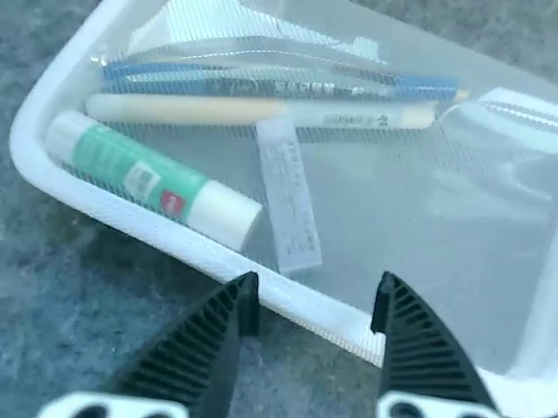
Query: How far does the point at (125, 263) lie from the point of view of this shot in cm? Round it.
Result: 15 centimetres
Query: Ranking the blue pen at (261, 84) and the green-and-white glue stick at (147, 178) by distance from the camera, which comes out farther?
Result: the blue pen
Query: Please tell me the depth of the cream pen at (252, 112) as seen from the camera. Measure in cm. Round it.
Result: 17 centimetres
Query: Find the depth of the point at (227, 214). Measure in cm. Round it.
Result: 14 centimetres
